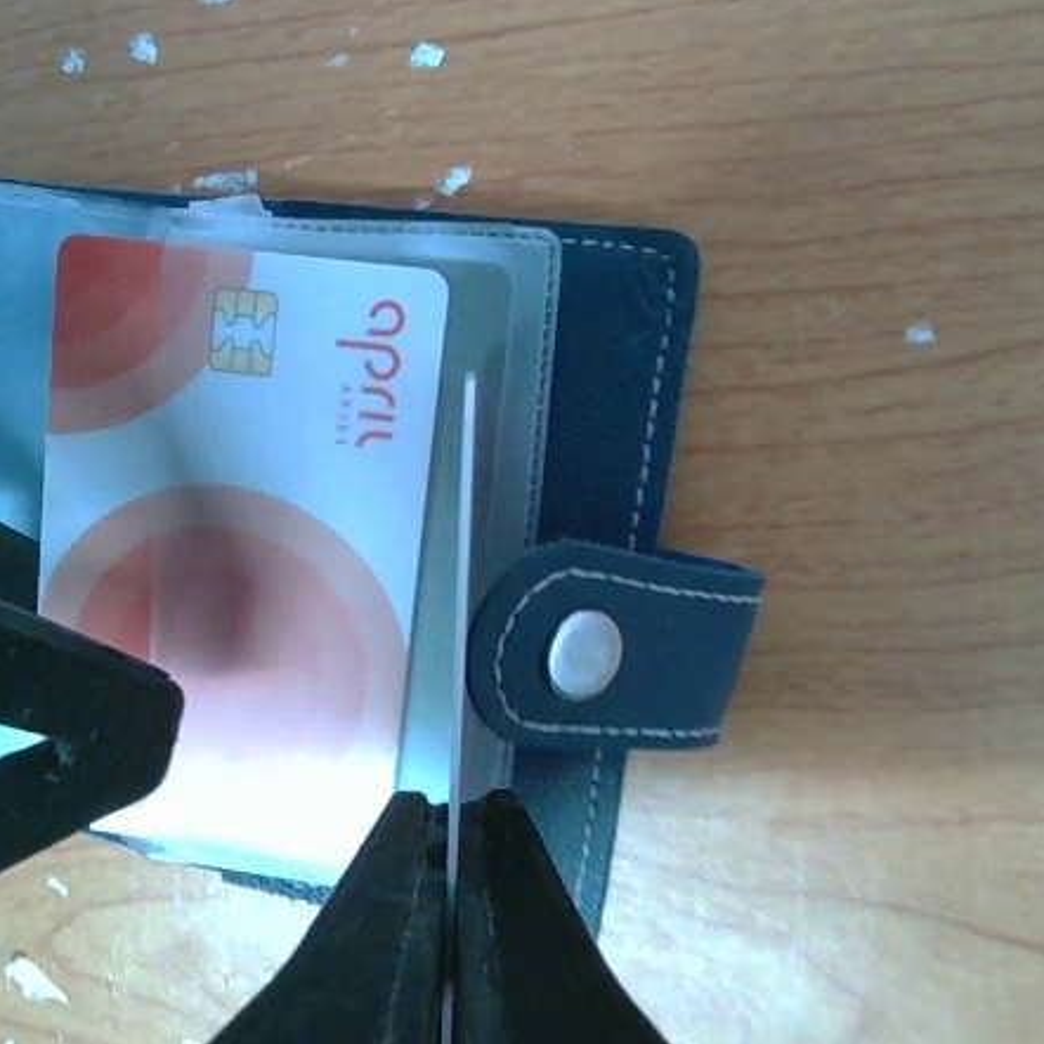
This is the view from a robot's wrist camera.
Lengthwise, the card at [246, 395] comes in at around 8.6 centimetres.
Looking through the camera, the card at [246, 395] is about 12.3 centimetres away.
